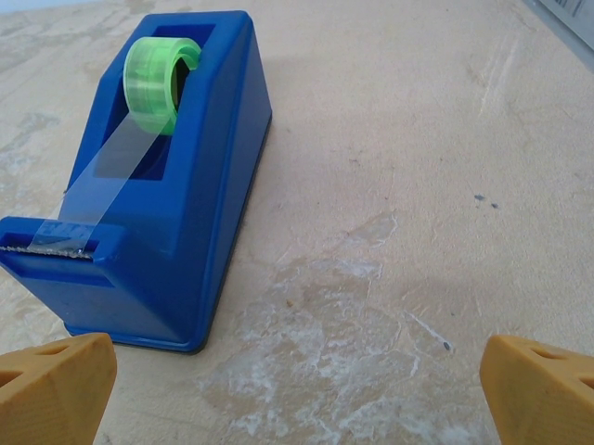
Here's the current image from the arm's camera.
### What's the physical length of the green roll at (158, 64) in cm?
3.7 cm.

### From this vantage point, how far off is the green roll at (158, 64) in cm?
14.1 cm.

